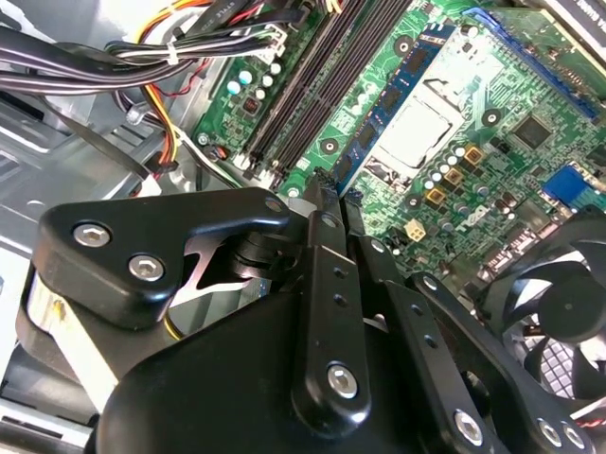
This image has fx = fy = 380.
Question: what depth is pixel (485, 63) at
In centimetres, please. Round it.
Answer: 22 centimetres

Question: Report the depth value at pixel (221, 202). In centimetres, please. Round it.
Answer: 10 centimetres

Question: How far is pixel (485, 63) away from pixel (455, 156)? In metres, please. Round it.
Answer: 0.06 metres

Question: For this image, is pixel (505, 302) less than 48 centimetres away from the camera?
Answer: yes

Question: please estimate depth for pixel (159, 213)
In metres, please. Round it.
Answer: 0.09 metres

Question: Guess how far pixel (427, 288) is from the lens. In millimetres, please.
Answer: 114 millimetres

